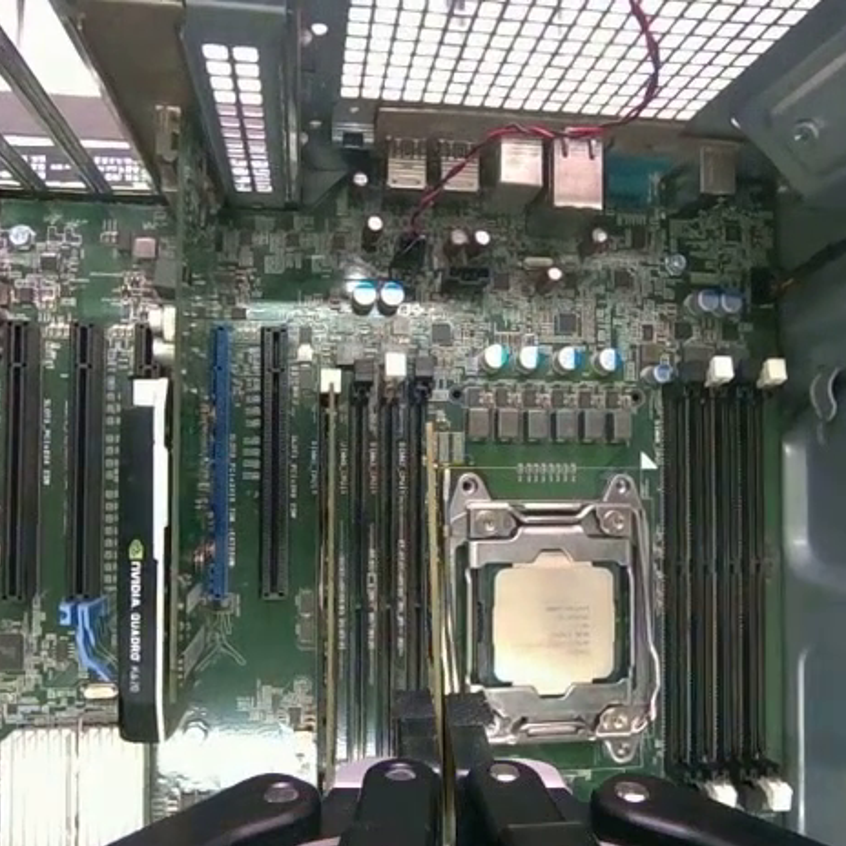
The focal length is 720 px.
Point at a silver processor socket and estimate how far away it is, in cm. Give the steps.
Position in the image: (551, 622)
Edges: (552, 740), (555, 501)
Size in pixels = √((555 − 552)² + (740 − 501)²) = 239 px
Actual size ≈ 8.3 cm
Distance = focal length × actual size ÷ size in pixels = 720 × 8.3 ÷ 239 = 25.0 cm
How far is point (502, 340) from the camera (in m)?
0.257
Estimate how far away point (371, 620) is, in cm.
24.7
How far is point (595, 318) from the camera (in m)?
0.262
